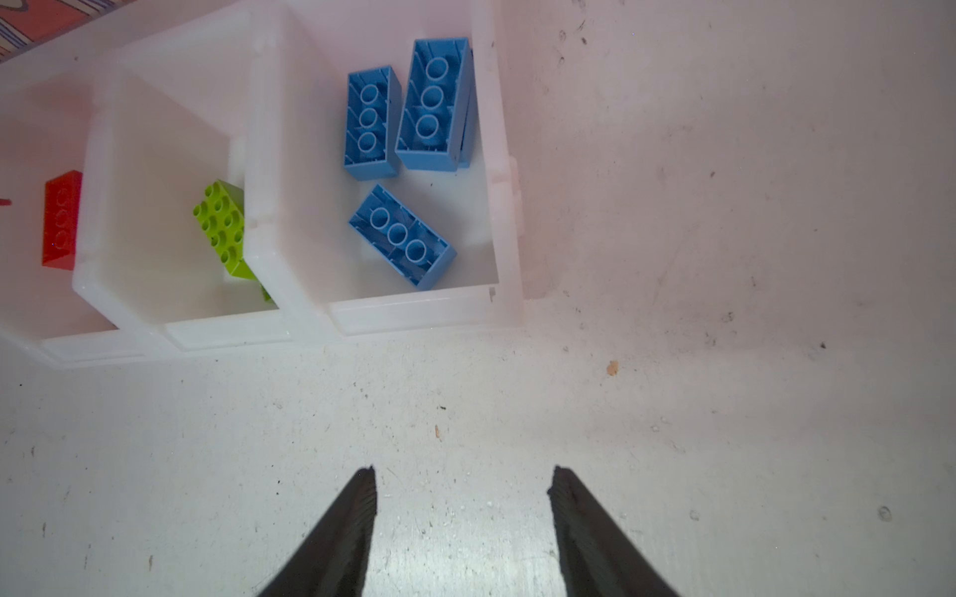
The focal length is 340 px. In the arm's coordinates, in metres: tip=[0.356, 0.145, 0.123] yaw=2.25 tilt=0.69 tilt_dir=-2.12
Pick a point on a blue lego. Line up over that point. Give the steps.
Blue lego: at (419, 253)
Spot straight below the gripper: (505, 418)
Gap right in the picture: about -0.048 m
Gap up in the picture: about 0.094 m
Picture right, in the arm's axes = (cos(yaw), sin(yaw)) = (cos(2.25), sin(2.25)) = (-0.628, 0.778)
Picture up, in the arm's axes = (-sin(yaw), cos(yaw)) = (-0.778, -0.628)
Move = gap right * picture right + gap up * picture up = -0.048 * (-0.628, 0.778) + 0.094 * (-0.778, -0.628) = (-0.043, -0.096) m
Target = tip + move = (0.356, 0.145) + (-0.043, -0.096) = (0.313, 0.049) m
Distance to move = sqrt((-0.043)^2 + (-0.096)^2) = 0.105 m
Lined up before the move (within 0.02 m)? 0.105 >= 0.02, so no
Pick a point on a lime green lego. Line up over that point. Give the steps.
Lime green lego: at (220, 218)
Spot straight below the gripper: (505, 418)
Gap right in the picture: about -0.184 m
Gap up in the picture: about 0.123 m
Picture right, in the arm's axes = (cos(yaw), sin(yaw)) = (cos(2.25), sin(2.25)) = (-0.628, 0.778)
Picture up, in the arm's axes = (-sin(yaw), cos(yaw)) = (-0.778, -0.628)
Move = gap right * picture right + gap up * picture up = -0.184 * (-0.628, 0.778) + 0.123 * (-0.778, -0.628) = (0.020, -0.220) m
Target = tip + move = (0.356, 0.145) + (0.020, -0.220) = (0.376, -0.075) m
Distance to move = sqrt(0.020^2 + (-0.220)^2) = 0.221 m
Lined up before the move (within 0.02 m)? 0.221 >= 0.02, so no
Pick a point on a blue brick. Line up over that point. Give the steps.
Blue brick: at (443, 67)
Spot straight below the gripper: (505, 418)
Gap right in the picture: about -0.023 m
Gap up in the picture: about 0.185 m
Picture right, in the arm's axes = (cos(yaw), sin(yaw)) = (cos(2.25), sin(2.25)) = (-0.628, 0.778)
Picture up, in the arm's axes = (-sin(yaw), cos(yaw)) = (-0.778, -0.628)
Move = gap right * picture right + gap up * picture up = -0.023 * (-0.628, 0.778) + 0.185 * (-0.778, -0.628) = (-0.129, -0.134) m
Target = tip + move = (0.356, 0.145) + (-0.129, -0.134) = (0.227, 0.011) m
Distance to move = sqrt((-0.129)^2 + (-0.134)^2) = 0.186 m
Lined up before the move (within 0.02 m)? 0.186 >= 0.02, so no
